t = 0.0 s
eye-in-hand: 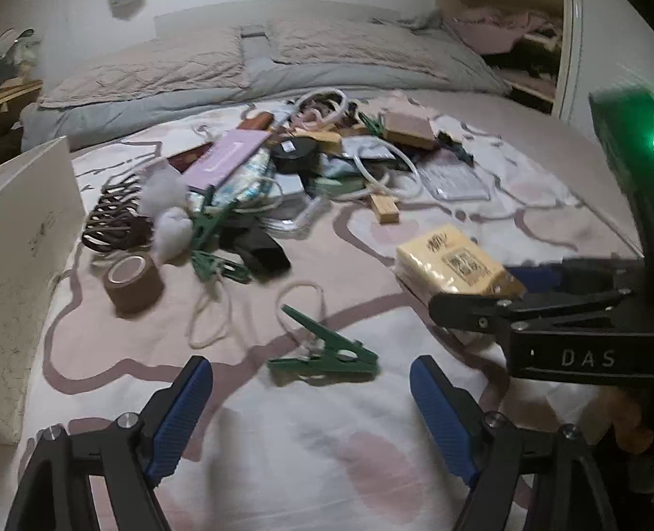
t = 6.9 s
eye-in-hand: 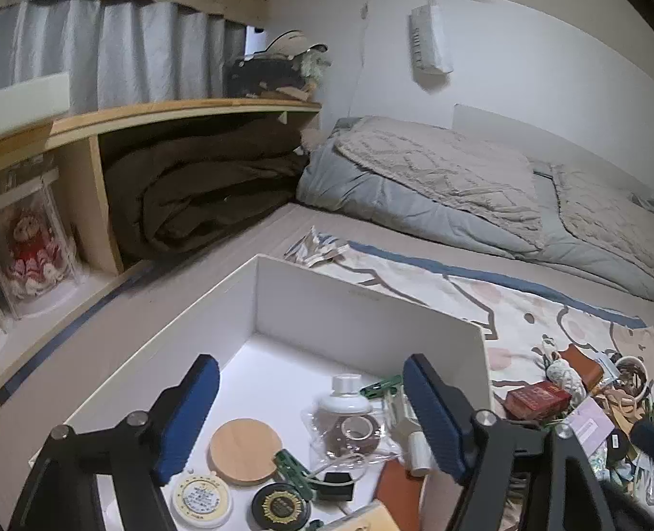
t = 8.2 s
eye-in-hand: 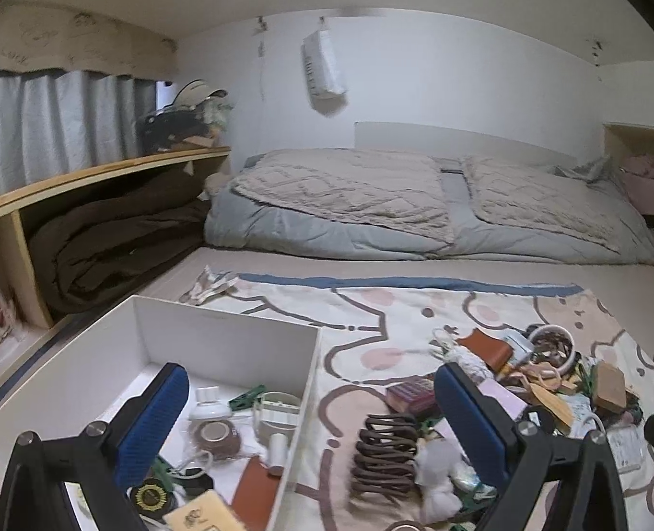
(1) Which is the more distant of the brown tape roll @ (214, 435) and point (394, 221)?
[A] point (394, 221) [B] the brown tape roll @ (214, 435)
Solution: A
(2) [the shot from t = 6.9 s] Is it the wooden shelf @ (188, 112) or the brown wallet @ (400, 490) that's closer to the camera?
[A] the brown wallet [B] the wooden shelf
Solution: A
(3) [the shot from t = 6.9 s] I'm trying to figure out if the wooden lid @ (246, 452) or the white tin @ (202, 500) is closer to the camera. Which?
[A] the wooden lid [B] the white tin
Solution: B
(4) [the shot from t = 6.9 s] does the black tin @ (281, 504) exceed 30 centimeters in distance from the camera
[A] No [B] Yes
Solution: A
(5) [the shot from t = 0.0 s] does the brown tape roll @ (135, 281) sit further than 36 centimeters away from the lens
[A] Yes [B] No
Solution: B
